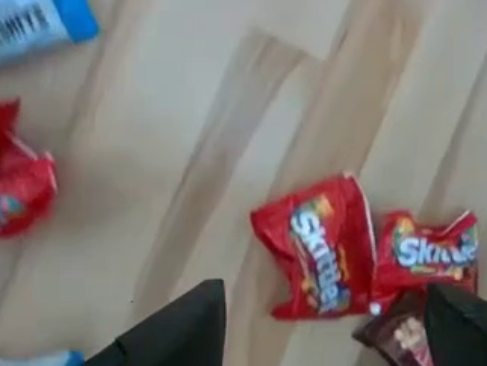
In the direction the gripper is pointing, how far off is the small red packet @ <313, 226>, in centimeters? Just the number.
13.3
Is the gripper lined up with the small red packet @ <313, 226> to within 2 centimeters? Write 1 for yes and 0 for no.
0
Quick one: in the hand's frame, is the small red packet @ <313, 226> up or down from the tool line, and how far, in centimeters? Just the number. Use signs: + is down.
3.3
